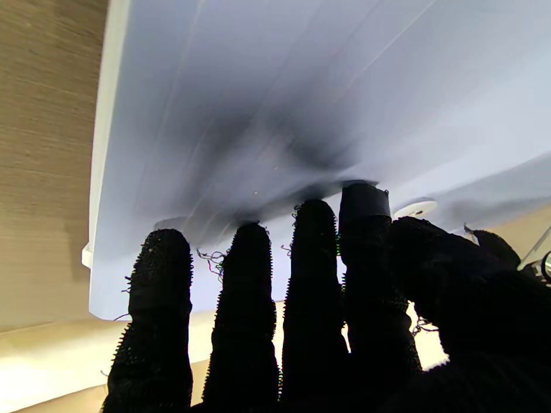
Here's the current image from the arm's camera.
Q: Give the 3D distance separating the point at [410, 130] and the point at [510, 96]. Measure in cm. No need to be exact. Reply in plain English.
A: About 3 centimetres, straight-line.
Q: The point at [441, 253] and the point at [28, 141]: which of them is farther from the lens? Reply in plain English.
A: Looks like the point at [28, 141].
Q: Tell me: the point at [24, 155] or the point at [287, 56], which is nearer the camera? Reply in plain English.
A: The point at [287, 56] is nearer.
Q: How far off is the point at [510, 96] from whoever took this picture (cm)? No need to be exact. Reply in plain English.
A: Somewhere near 9 centimetres.
